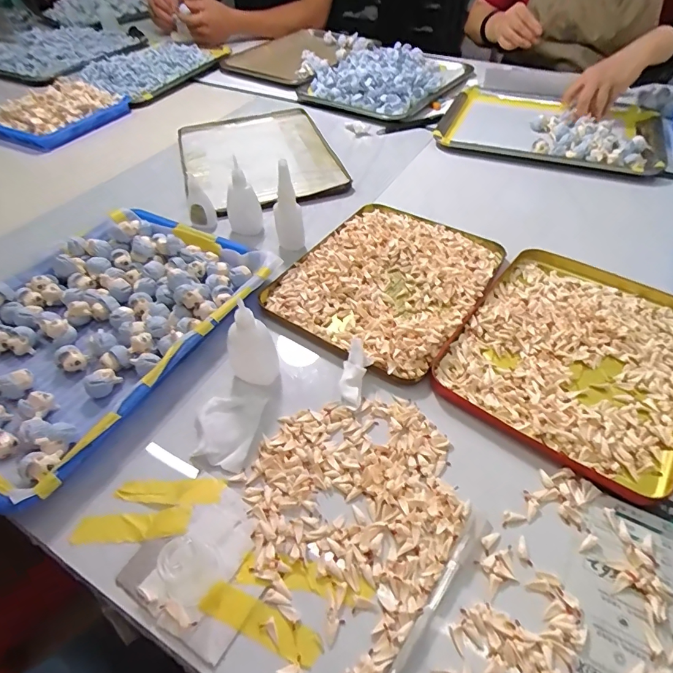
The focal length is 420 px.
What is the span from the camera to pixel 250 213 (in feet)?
1.831

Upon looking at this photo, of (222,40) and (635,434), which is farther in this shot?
(222,40)

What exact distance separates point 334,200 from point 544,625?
1.750 ft

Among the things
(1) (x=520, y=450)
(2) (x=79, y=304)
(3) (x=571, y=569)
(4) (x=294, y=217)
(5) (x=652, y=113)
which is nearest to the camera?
(3) (x=571, y=569)

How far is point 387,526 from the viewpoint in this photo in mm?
307

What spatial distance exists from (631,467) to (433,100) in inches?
29.36

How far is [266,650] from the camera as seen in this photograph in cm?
26.3

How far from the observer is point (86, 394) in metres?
0.391

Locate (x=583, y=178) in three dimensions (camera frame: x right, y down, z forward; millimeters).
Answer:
(398, -256, 683)

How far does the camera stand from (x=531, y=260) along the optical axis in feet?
1.642

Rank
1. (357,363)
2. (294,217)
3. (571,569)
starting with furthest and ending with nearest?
(294,217)
(357,363)
(571,569)

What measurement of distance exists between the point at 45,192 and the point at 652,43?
45.53 inches

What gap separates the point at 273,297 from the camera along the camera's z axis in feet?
1.534

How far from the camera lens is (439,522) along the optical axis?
306 millimetres

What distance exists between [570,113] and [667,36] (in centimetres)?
16.5

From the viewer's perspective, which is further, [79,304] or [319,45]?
[319,45]

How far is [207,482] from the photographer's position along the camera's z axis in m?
0.333

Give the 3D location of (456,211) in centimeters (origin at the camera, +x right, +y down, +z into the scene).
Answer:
(21.7, -22.6, 76.3)

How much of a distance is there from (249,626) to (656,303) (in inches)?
19.26

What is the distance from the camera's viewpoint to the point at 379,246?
1.706ft

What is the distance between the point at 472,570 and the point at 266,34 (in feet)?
4.367

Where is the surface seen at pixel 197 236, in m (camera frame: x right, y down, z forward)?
(-0.174, -0.125, 0.530)

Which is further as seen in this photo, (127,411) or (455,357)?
(455,357)
